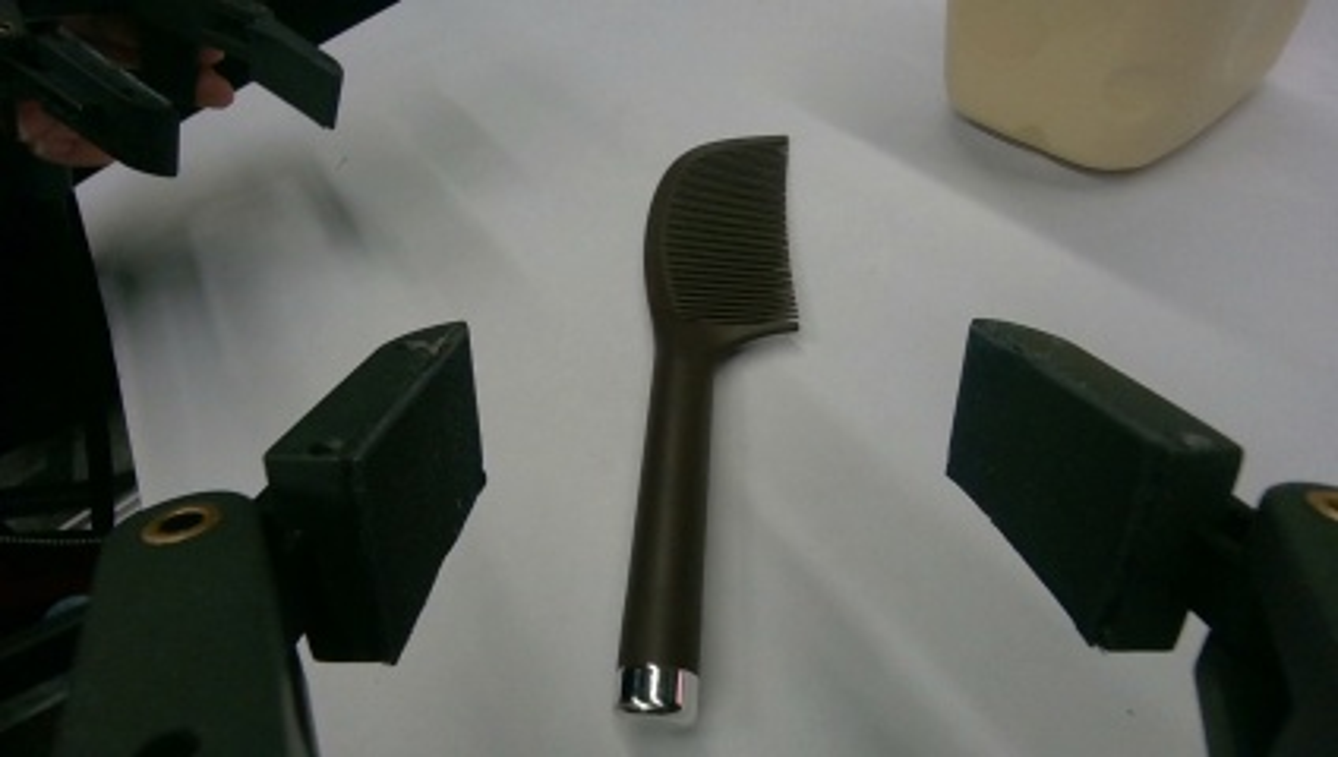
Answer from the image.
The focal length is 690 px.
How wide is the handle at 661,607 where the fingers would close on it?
I'd estimate 0.7 in.
